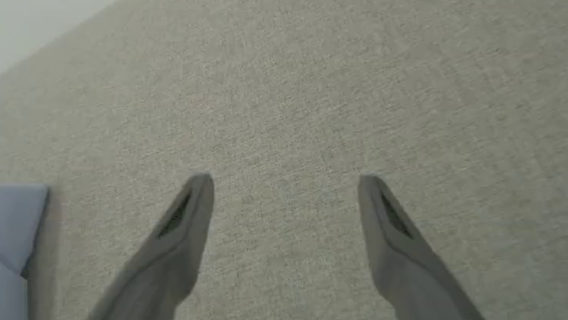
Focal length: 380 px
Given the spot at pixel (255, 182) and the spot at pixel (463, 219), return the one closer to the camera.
the spot at pixel (463, 219)
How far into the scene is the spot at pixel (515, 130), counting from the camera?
about 0.162 m
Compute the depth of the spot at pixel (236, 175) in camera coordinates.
about 0.208 m
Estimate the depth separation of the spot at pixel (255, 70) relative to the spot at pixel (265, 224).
about 0.048 m
